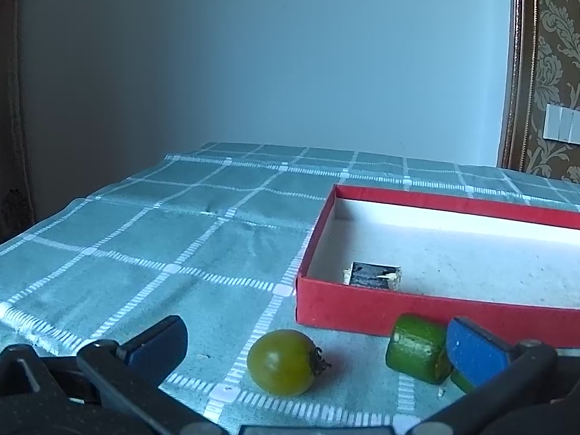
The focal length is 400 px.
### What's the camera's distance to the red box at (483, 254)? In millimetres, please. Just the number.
333

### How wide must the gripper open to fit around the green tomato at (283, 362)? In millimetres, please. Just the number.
33

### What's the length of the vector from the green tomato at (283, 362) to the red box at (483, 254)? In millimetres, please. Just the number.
233

